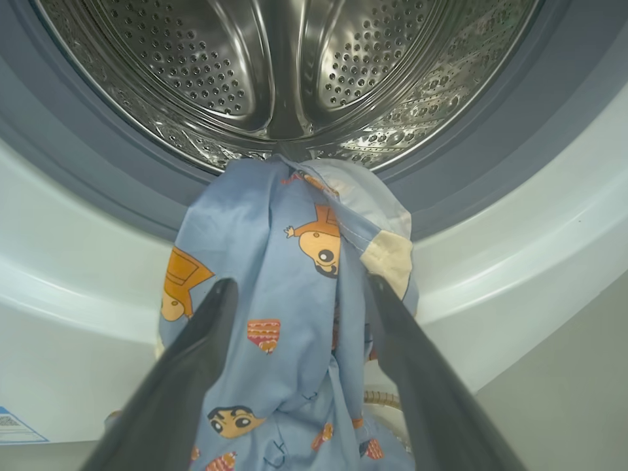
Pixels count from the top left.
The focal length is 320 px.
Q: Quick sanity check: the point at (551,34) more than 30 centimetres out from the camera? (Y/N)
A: N
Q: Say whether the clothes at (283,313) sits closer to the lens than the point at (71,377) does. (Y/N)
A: Y
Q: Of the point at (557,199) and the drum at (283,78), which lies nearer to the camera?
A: The point at (557,199) is closer to the camera.
